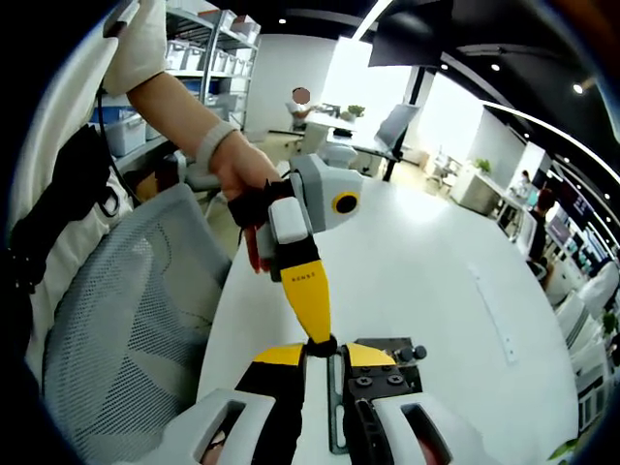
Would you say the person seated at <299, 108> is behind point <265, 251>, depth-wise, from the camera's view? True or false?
true

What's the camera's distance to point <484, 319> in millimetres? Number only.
331

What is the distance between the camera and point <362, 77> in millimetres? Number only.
2850

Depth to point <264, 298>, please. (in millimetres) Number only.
290

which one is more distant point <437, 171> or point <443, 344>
point <437, 171>

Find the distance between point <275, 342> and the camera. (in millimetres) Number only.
244

